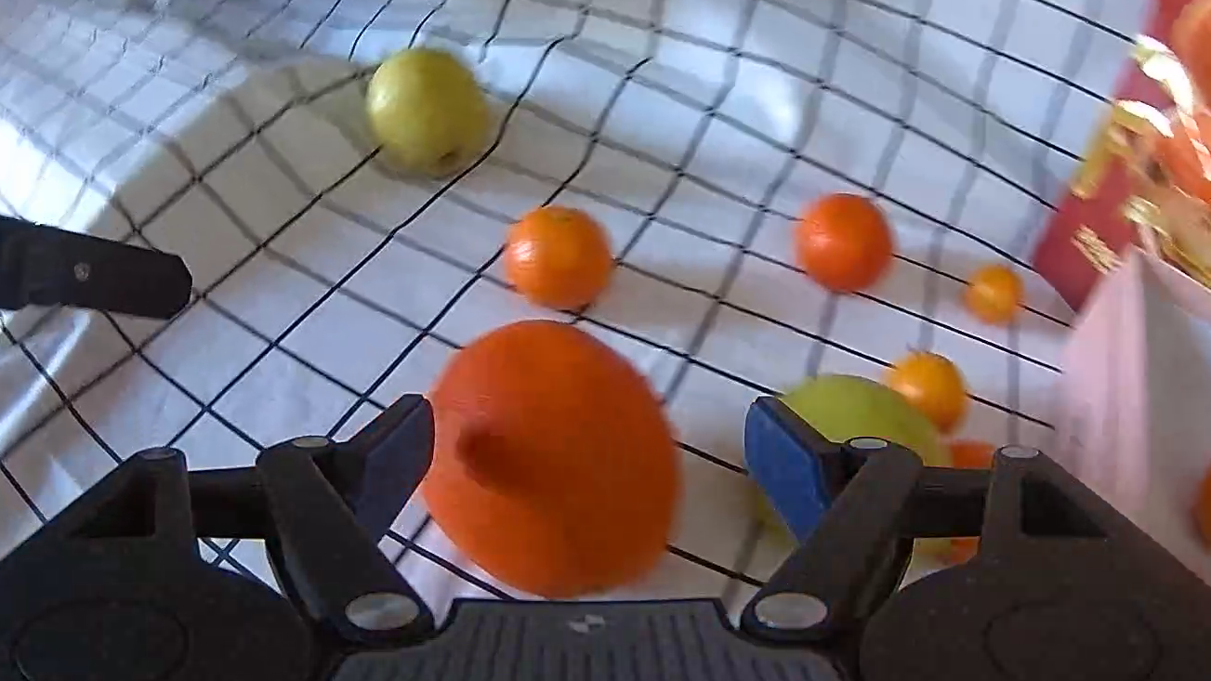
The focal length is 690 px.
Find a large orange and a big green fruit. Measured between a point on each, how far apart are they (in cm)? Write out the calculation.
Large orange: pixel (550, 479), depth ≈ 16.0 cm
Big green fruit: pixel (427, 106), depth ≈ 31.9 cm
Difference in the image plane ≈ 13.9 cm
Depth difference = 31.9 - 16.0 = 15.9 cm
Straight-line distance = sqrt(difference in the image plane^2 + depth difference^2) = sqrt(13.9^2 + 15.9^2) = 21.1 cm
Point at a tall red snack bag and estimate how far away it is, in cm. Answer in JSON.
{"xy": [1160, 186], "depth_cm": 25.0}
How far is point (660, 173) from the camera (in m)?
0.361
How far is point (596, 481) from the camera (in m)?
0.162
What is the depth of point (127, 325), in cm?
24.7
